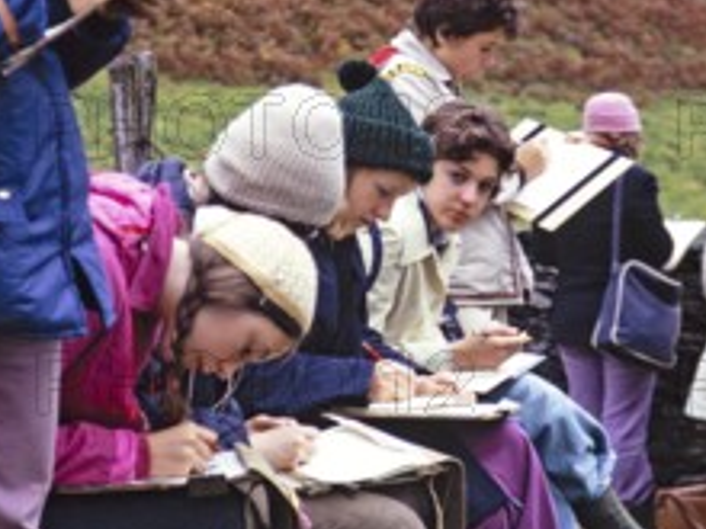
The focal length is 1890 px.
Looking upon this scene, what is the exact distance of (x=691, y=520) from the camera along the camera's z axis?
837 centimetres

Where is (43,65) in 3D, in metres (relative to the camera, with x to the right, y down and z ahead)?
(-0.53, -0.34, 3.24)

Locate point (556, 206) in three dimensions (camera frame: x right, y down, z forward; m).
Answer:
(0.85, -0.24, 7.92)

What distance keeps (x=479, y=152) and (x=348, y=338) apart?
3.02ft

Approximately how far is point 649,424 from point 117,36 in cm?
620

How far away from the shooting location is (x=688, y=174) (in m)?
21.0

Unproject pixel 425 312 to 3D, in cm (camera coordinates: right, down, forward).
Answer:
(22, 14, 571)

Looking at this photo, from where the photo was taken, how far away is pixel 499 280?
23.2 feet

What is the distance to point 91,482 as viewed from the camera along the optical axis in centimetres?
381

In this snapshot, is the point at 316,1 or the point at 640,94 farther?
the point at 640,94

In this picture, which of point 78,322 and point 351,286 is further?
point 351,286

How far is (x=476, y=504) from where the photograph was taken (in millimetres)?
4882

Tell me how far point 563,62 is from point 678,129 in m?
1.69

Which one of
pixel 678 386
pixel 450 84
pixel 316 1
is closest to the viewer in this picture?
pixel 450 84

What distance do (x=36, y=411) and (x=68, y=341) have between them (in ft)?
1.05

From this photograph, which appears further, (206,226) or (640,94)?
(640,94)

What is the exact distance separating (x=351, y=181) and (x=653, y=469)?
4.74 m

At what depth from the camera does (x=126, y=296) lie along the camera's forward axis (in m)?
3.74

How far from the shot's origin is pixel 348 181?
4.71m

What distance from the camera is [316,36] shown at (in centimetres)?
2023

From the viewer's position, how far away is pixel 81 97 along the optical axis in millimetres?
14417

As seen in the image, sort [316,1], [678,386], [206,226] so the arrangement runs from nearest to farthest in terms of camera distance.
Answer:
[206,226] → [678,386] → [316,1]

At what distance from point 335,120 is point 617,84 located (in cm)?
2015
